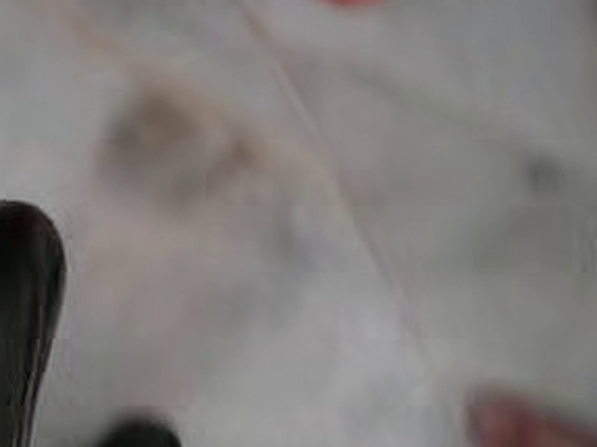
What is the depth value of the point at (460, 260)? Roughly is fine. Estimated at 66 cm.
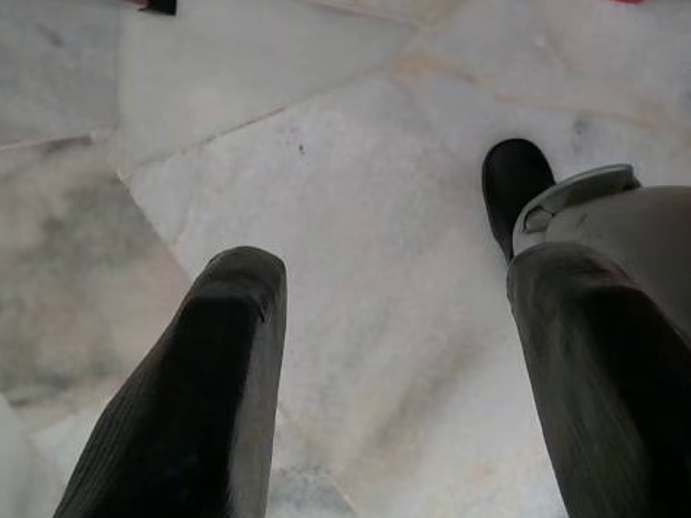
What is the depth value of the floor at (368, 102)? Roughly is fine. Estimated at 61 cm.
